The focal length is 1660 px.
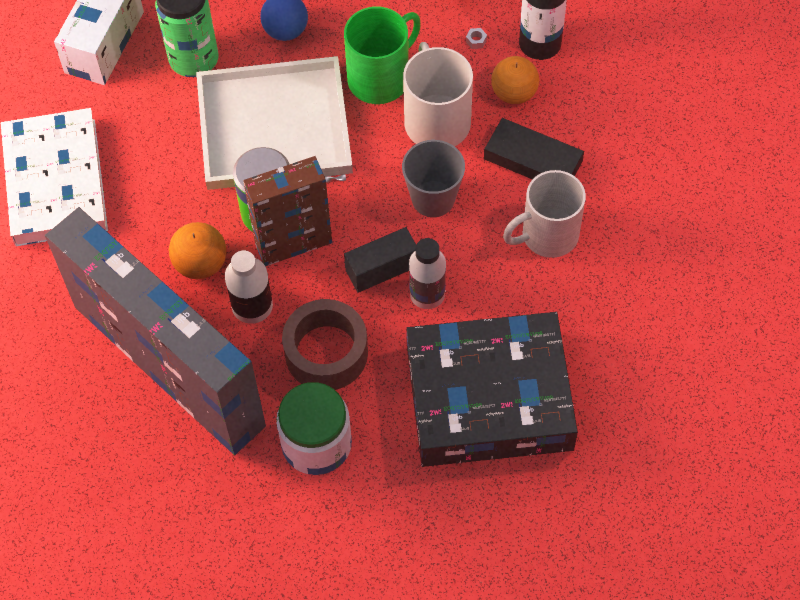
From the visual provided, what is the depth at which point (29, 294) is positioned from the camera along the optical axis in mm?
2161

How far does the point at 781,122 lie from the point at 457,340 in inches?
22.73

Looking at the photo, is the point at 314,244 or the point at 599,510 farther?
the point at 314,244

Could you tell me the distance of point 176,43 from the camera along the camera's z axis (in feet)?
7.344

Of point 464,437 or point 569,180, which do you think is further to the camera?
point 569,180

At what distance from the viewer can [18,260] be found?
7.166 feet

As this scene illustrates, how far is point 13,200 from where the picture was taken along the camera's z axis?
2.192m

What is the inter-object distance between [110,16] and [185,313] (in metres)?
0.550

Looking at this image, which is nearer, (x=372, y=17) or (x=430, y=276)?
(x=430, y=276)

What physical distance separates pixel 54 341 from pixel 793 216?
0.983m

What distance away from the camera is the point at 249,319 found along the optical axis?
2.126 metres

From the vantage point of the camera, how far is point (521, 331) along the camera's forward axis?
2058 millimetres

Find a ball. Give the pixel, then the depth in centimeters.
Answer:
(284, 18), 228.5 centimeters

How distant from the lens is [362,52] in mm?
2309

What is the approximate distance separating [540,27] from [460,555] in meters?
0.736

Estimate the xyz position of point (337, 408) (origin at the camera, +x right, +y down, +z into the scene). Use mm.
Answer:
(-75, 129, 1974)

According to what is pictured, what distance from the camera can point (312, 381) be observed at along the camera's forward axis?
2.071 metres

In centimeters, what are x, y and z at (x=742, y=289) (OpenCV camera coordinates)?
(44.5, -1.4, 214.9)

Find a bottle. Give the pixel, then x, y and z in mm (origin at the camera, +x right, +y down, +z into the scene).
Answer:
[427,274], at (34, -32, 2063)
